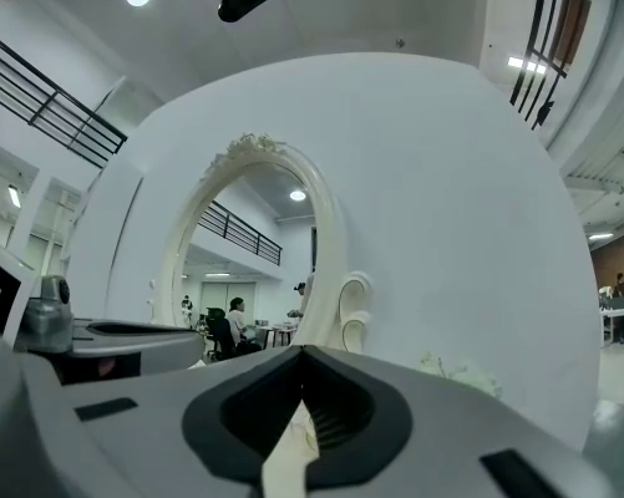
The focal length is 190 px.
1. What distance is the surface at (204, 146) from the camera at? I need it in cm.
69.5 centimetres
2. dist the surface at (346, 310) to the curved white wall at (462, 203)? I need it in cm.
31.0 centimetres
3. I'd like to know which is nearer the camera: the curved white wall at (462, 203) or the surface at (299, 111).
the curved white wall at (462, 203)
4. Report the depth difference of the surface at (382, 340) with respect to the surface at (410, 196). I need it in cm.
-7.1 centimetres
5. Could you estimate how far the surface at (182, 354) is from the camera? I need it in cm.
11.1 centimetres
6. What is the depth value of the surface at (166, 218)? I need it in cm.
62.4 centimetres
